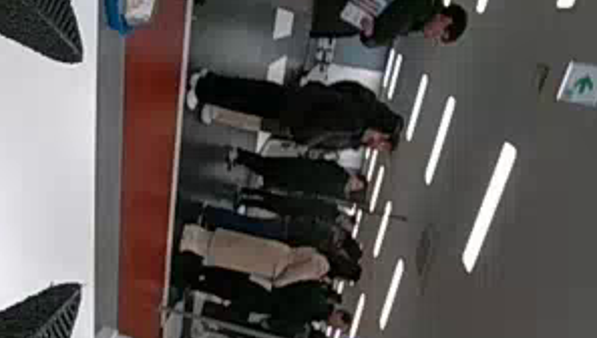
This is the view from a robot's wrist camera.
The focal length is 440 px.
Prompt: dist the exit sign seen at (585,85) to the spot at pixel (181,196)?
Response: Looks like 297 centimetres.

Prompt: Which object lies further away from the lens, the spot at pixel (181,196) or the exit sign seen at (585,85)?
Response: The spot at pixel (181,196) sits farther back.

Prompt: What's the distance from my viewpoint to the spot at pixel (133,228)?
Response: The depth is 278 centimetres.

